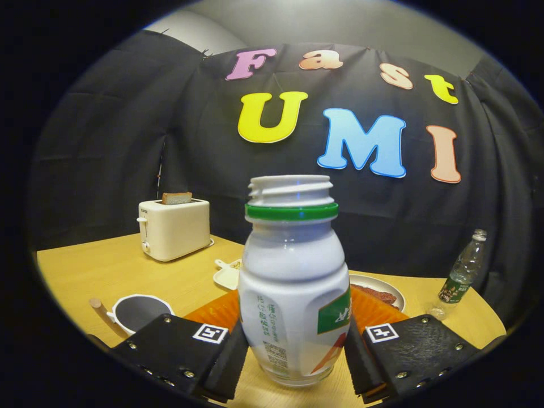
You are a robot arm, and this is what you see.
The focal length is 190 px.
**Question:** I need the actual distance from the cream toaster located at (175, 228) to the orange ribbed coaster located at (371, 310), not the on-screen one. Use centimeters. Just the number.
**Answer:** 49.7

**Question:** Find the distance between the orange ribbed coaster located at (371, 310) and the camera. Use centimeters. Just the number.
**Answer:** 8.0

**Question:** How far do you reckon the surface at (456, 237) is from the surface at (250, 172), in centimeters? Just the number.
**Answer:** 90.7

